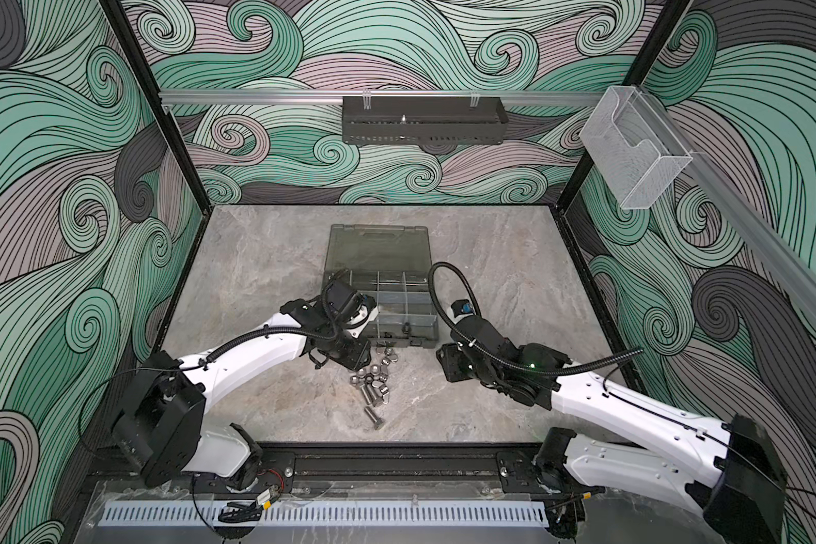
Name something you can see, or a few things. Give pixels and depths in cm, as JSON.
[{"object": "white slotted cable duct", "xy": [519, 514], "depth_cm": 70.9}]
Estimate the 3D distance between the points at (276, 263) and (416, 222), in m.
0.450
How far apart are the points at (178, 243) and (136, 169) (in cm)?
27.0
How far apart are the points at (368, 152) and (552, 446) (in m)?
0.836
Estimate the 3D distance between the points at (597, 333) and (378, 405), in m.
0.590
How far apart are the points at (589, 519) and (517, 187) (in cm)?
87.6
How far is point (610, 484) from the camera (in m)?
0.579
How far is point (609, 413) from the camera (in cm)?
48.0
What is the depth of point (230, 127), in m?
1.059
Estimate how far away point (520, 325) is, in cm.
96.9
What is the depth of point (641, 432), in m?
0.459
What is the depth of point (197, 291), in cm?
102.7
